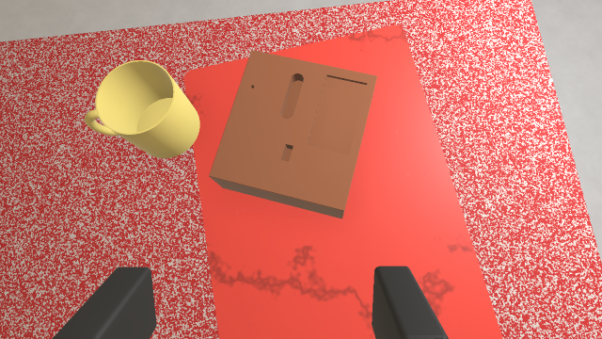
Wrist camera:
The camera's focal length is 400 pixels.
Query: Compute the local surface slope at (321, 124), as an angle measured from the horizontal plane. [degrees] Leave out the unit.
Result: 0
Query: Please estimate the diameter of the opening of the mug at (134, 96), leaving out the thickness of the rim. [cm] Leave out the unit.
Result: 8
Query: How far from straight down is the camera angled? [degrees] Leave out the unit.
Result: 16
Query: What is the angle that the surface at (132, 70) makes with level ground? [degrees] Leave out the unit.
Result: 90
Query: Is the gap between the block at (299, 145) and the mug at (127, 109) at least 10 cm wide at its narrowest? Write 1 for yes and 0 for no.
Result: 0
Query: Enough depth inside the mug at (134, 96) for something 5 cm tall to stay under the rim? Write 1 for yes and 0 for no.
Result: 1
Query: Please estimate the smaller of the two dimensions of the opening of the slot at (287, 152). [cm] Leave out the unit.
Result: 1
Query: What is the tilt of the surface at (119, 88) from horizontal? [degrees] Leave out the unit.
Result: 89
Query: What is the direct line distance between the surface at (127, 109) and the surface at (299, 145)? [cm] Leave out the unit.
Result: 22
